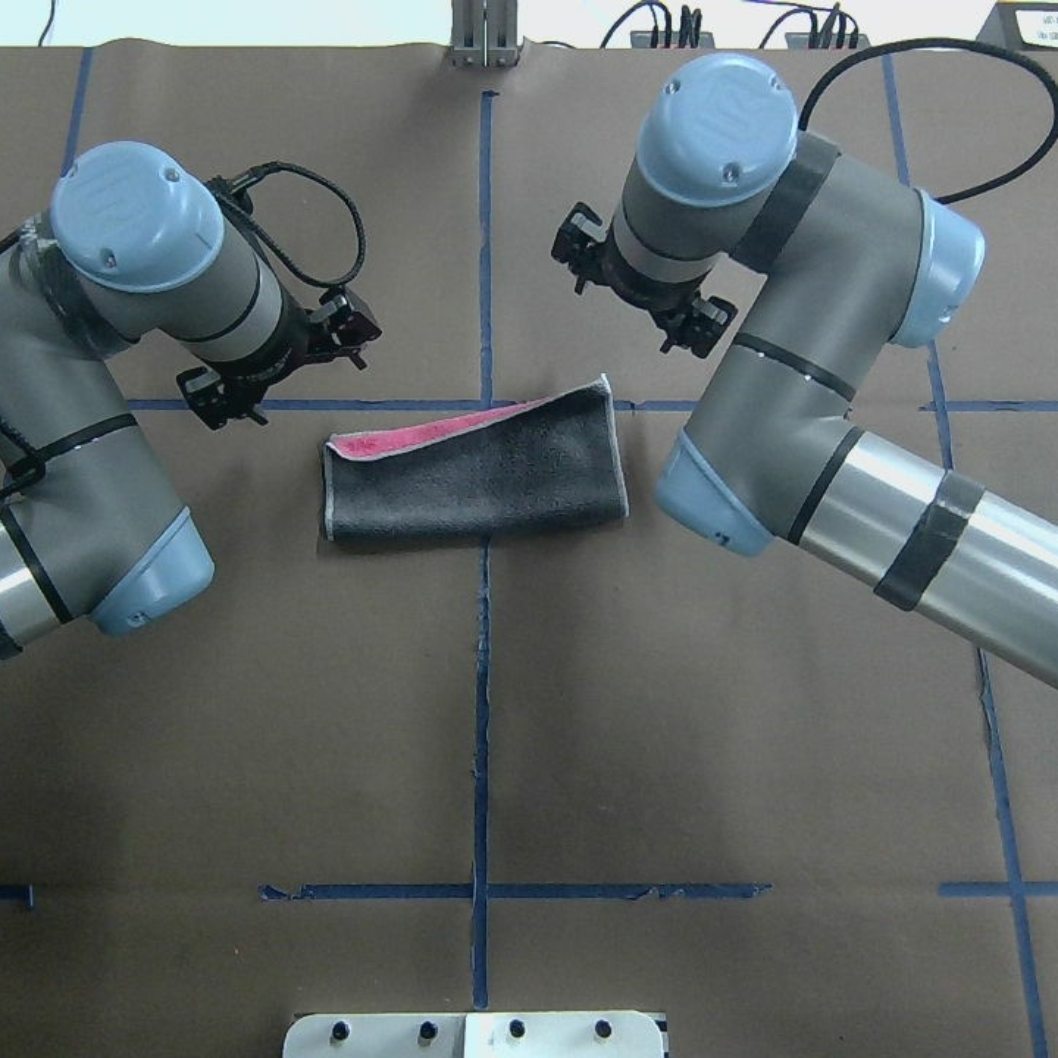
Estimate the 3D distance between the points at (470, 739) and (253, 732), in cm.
16.9
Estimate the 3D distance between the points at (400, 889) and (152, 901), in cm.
18.1
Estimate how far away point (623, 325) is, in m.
0.928
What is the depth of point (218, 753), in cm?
79.0
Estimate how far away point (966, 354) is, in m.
0.921
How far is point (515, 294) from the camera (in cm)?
93.8
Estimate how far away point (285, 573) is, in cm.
84.7
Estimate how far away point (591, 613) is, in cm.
83.2
